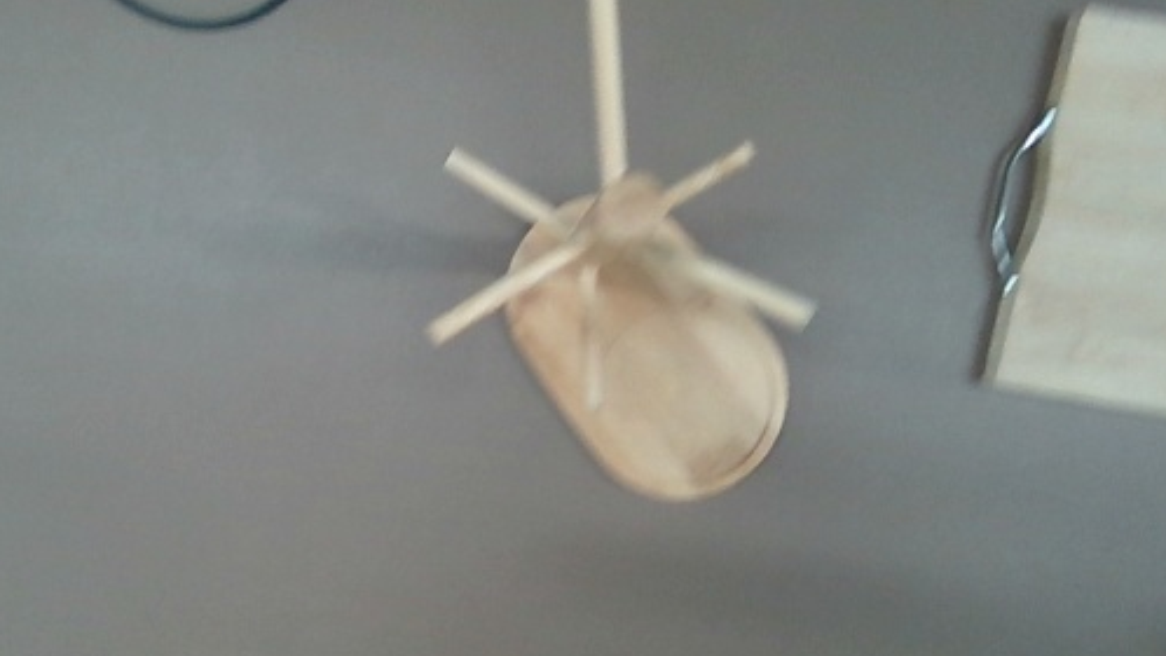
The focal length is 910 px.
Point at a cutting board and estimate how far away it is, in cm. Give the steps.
Position in the image: (1092, 329)
Opposite edges: (1088, 401), (1152, 15)
Apparent size = sqrt((1152 - 1088)^2 + (401 - 15)^2) = 391 px
Physical size ≈ 24.3 cm
Distance = focal length * physical size / apparent size = 910 * 24.3 / 391 = 56.6 cm
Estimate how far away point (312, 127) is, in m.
0.611
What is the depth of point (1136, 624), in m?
0.616
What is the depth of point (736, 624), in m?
0.631
